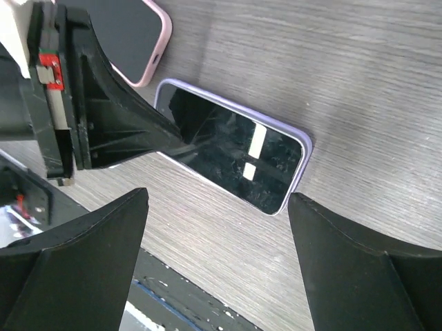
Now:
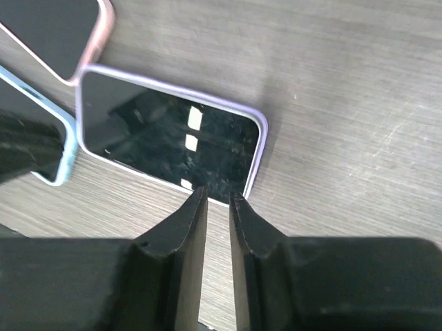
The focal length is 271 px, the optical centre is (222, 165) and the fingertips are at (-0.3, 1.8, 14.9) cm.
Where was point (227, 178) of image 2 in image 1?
[269, 190]
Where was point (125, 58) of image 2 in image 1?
[177, 68]
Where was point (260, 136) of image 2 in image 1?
[303, 157]
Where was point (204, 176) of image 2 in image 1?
[248, 185]
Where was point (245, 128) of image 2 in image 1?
[291, 148]
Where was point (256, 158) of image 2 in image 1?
[297, 176]
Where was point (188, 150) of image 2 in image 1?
[239, 160]
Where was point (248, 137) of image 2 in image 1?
[293, 157]
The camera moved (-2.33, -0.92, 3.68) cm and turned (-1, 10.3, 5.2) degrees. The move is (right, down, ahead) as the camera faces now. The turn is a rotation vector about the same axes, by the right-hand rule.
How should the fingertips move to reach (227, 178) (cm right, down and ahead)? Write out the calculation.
Same point in image 1: (269, 190)
Lens distortion: small
Without the rotation = (269, 190) rotated by (1, -10.3, -5.2) degrees = (222, 183)
Parallax in x = 222 - 227 = -5 px, too small to triangulate
Estimated depth ≈ 19.5 cm
Right of the camera = (x - centre x) × depth / focal length = (227 - 222) × 19.5 / 271 = 0.4 cm
Down from the camera = (y - centre y) × depth / focal length = (178 - 165) × 19.5 / 271 = 0.9 cm
From the fingertips = (right, down, depth) - fingertips = (0.4, 0.9, 19.5) - (-0.3, 1.8, 14.9) = (0.7, -0.9, 4.6) cm
Would the fingertips close on that exact spot? no
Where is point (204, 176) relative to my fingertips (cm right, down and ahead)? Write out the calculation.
Same point in image 1: (248, 185)
Lens distortion: small
Without the rotation = (248, 185) rotated by (1, -10.3, -5.2) degrees = (201, 180)
Parallax in y = 180 - 176 = 4 px, too small to triangulate
Estimated depth ≈ 20.1 cm
Right of the camera = (x - centre x) × depth / focal length = (204 - 222) × 20.1 / 271 = -1.3 cm
Down from the camera = (y - centre y) × depth / focal length = (176 - 165) × 20.1 / 271 = 0.8 cm
From the fingertips = (right, down, depth) - fingertips = (-1.3, 0.8, 20.1) - (-0.3, 1.8, 14.9) = (-1.0, -1.0, 5.2) cm
Would the fingertips close on that exact spot? no
